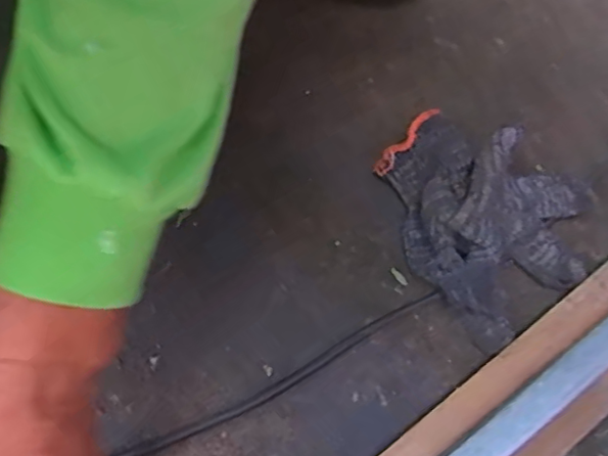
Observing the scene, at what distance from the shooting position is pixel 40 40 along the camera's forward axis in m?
0.22

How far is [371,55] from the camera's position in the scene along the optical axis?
0.48 metres

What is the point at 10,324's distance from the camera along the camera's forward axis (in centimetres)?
21.5

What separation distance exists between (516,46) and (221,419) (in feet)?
1.14

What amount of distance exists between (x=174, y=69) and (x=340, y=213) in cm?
21.7

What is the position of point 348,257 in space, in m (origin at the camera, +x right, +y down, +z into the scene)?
(0.029, 0.019, 0.401)

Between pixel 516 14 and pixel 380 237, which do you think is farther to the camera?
pixel 516 14

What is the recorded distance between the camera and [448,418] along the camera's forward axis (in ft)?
1.11

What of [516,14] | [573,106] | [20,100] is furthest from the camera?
[516,14]

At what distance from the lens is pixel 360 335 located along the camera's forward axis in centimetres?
37.8

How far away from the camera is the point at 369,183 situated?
16.83 inches

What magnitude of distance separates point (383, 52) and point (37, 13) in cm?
30.8

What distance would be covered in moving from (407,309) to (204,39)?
227mm

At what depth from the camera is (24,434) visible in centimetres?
20.8

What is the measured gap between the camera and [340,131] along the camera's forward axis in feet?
1.46

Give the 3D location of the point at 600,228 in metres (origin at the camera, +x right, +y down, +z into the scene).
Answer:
(0.195, 0.000, 0.410)

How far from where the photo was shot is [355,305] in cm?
38.6

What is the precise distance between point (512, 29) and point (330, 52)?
143 mm

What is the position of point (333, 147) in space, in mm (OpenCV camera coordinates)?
(21, -57, 440)

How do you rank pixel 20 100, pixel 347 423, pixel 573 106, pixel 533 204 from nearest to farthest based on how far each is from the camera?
pixel 20 100
pixel 347 423
pixel 533 204
pixel 573 106

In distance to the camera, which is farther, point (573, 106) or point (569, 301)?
point (573, 106)

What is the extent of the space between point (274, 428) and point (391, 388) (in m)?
0.07

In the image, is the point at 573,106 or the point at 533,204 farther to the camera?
the point at 573,106
